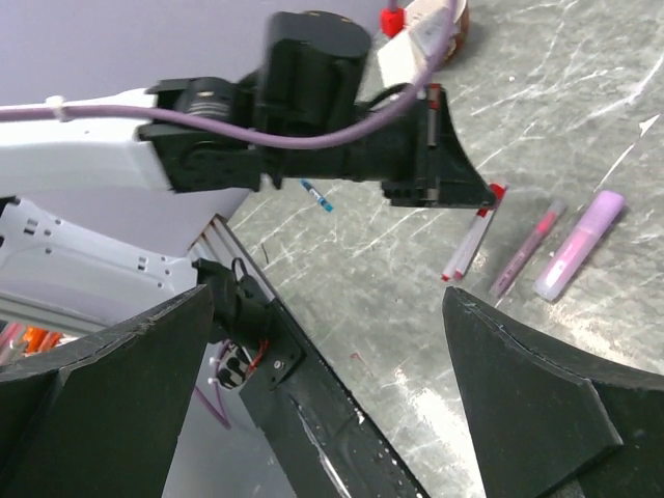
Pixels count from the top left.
**Question:** Of the two, the spot at 271,364 and the spot at 37,241, which one is farther back?
**Answer:** The spot at 271,364 is deeper.

**Question:** Of the two, the spot at 583,141 and the spot at 522,356, which one is farther back?
**Answer:** The spot at 583,141 is deeper.

**Question:** Of the two, the spot at 330,357 and the spot at 119,407, which one is farther back?
**Answer:** The spot at 330,357 is deeper.

**Question:** I want to know how far the spot at 641,114 is from the camera. Give it in meters.
**Answer:** Roughly 0.412 meters.

